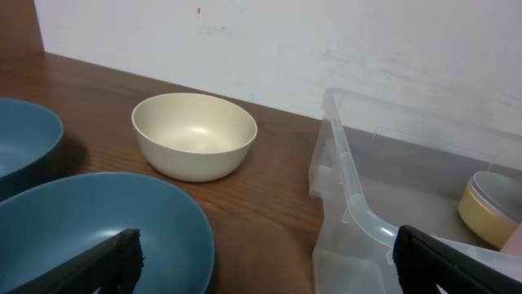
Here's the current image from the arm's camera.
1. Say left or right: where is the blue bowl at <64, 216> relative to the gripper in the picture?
Left
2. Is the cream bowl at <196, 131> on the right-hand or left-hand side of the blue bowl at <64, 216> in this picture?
Right
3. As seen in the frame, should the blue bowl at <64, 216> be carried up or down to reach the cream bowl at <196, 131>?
Up
